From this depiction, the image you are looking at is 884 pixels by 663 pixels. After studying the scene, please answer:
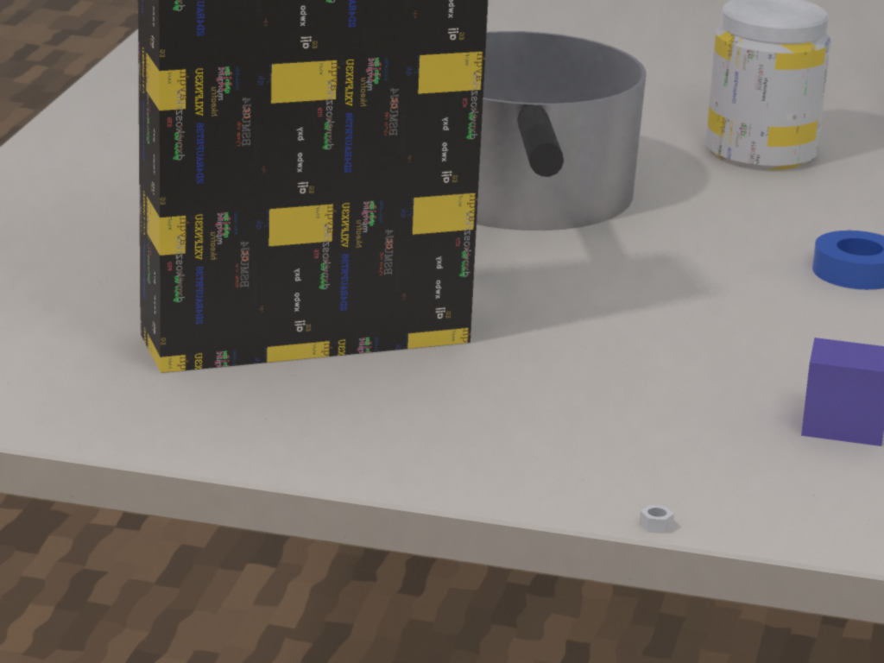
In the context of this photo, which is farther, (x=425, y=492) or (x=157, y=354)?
(x=157, y=354)

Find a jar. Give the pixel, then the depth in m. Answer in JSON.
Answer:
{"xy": [768, 84], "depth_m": 1.878}

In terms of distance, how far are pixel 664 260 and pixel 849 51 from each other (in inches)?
21.26

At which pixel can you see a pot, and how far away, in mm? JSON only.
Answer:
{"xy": [577, 126], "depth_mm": 1750}

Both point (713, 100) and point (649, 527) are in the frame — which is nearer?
point (649, 527)

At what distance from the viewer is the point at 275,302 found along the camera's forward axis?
1.54m

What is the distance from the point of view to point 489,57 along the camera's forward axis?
1.89 m

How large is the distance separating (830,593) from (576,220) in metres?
0.50

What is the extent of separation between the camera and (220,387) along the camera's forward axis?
59.88 inches

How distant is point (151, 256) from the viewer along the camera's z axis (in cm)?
152.8

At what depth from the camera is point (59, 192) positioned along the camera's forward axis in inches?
71.06

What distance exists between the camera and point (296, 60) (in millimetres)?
1480

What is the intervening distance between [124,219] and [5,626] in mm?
1119

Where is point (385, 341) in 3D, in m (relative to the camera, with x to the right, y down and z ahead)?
(-0.036, 0.006, 1.575)

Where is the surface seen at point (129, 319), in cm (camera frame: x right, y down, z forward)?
(-20.0, -0.7, 160.6)

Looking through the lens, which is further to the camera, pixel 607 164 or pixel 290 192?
pixel 607 164

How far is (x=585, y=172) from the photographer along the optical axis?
1.77 metres

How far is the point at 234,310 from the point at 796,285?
40.8 cm

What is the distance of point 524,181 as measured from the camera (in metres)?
1.76
